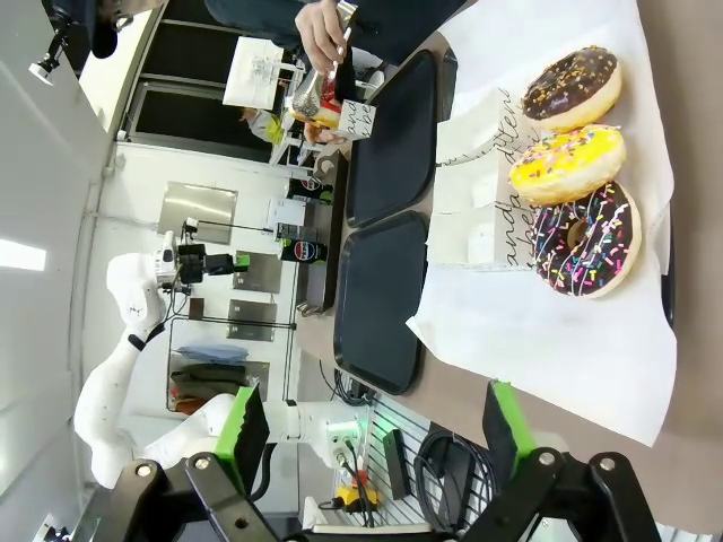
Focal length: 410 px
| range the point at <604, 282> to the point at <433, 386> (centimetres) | 28.6 |
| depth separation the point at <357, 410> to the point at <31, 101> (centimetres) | 65.7 |
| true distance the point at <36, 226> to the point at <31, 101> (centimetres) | 84.9 |
